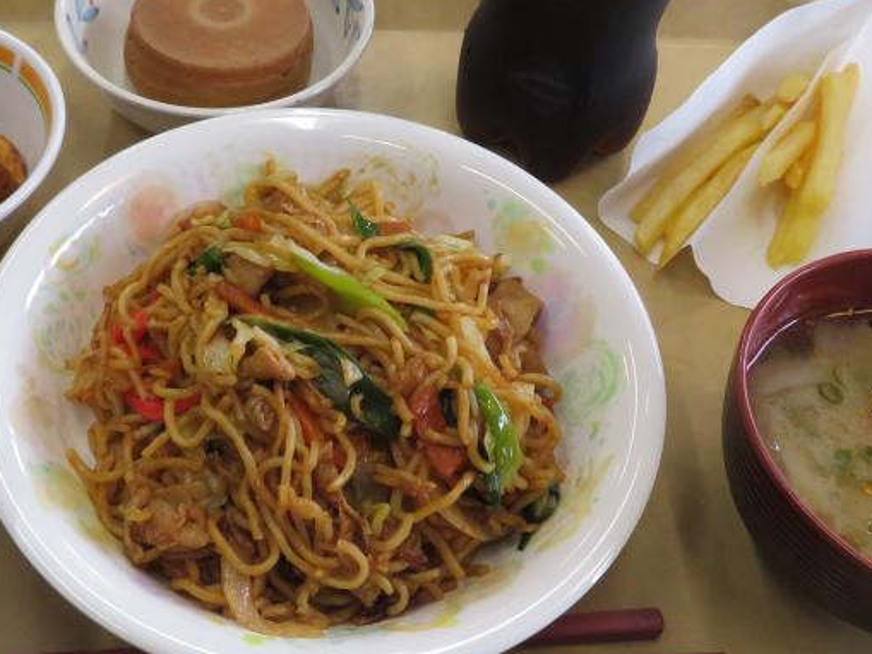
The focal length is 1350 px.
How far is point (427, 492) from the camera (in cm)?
35.8
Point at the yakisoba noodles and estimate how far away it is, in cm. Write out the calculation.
Location: (317, 408)
Endpoints: (71, 394), (554, 418)
Span in the image = √((554 − 71)² + (418 − 394)²) = 484 px
Real span ≈ 13.1 cm
Depth = focal length × real span ÷ span in the image = 1350 × 13.1 ÷ 484 = 36.5 cm
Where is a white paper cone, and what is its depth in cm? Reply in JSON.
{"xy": [866, 144], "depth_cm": 43.7}
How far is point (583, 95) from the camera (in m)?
0.428
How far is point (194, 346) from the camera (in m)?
0.374
